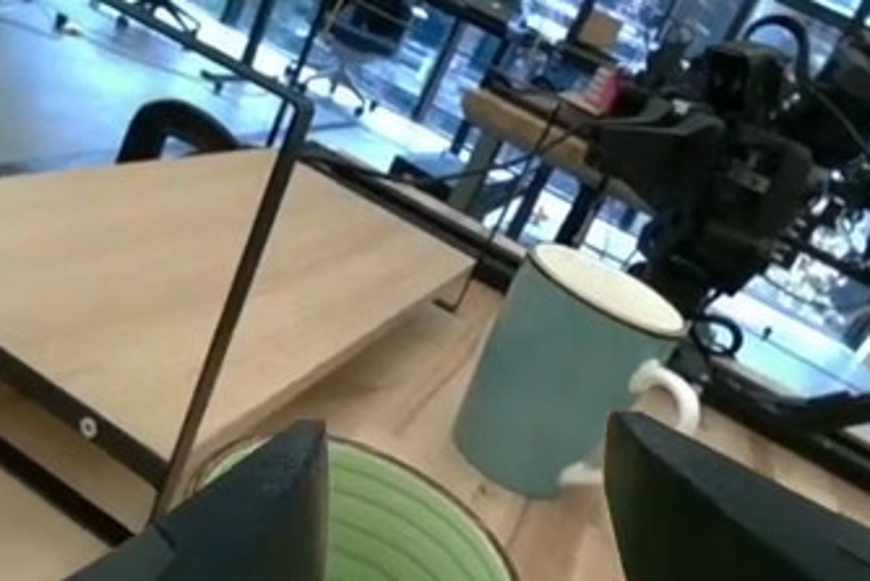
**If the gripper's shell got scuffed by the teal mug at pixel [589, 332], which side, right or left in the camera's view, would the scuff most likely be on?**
right

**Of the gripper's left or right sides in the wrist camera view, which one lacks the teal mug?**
left

